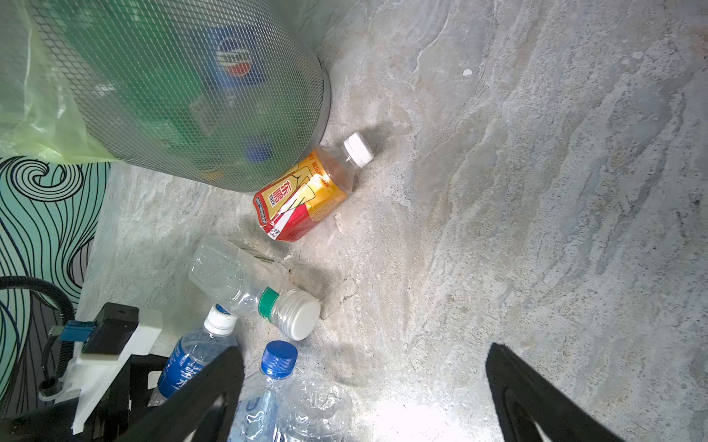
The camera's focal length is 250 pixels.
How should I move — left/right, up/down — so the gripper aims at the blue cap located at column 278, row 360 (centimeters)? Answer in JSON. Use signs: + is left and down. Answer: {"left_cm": 7.7, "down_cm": 12.7}
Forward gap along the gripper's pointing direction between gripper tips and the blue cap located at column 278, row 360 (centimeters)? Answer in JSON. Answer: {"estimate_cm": 9.0}
